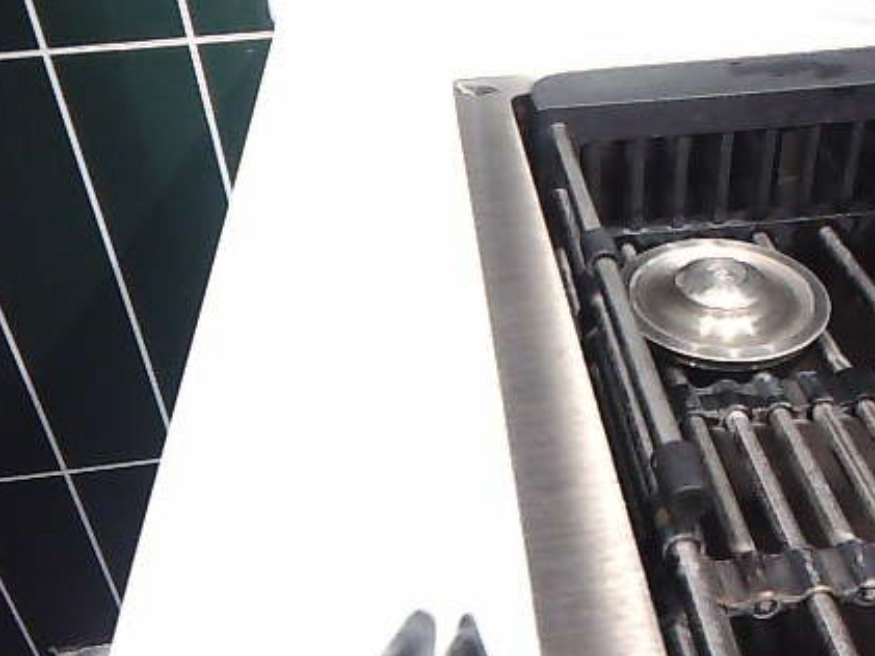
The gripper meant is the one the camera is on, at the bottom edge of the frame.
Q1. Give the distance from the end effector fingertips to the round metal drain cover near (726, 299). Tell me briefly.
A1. I'd put it at 0.290m.

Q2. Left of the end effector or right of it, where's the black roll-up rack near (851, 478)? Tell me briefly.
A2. Going by the photo, right.

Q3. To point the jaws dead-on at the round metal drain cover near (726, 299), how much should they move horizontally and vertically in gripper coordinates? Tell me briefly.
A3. Move 0.082m to the right and 0.111m down.

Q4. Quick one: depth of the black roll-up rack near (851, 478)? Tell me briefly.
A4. Close to 0.315m.

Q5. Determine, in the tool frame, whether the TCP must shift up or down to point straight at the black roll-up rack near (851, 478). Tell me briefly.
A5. Go down.

